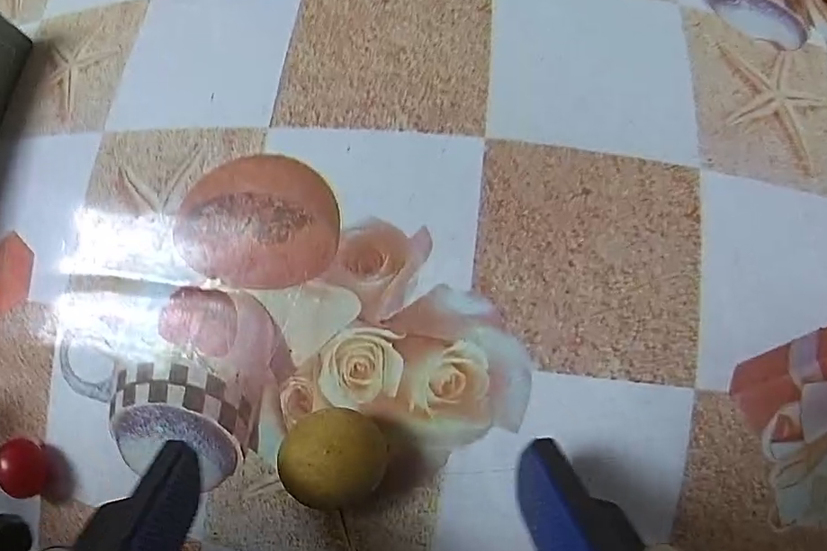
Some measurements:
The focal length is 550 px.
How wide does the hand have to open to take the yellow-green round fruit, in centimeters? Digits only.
2.7
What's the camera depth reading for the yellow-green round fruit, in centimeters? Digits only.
12.5
